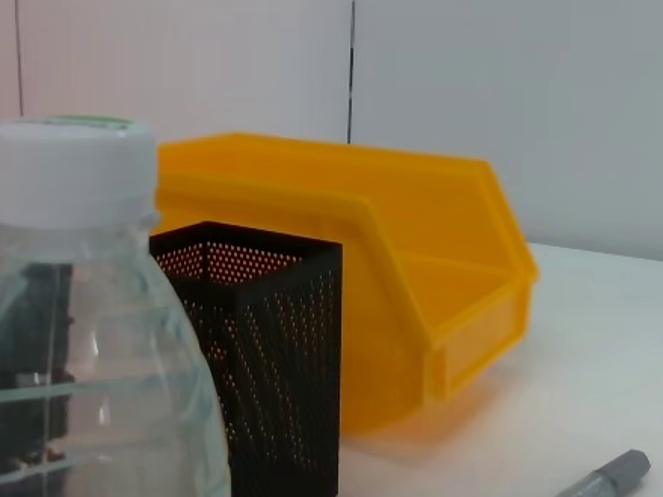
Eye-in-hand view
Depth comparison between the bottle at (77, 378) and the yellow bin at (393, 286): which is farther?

yellow bin

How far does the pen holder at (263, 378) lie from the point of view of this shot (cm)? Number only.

33.1

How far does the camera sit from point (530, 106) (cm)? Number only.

81.3

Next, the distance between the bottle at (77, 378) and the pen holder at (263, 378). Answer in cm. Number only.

16.4

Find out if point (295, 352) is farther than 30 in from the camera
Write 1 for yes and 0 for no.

0

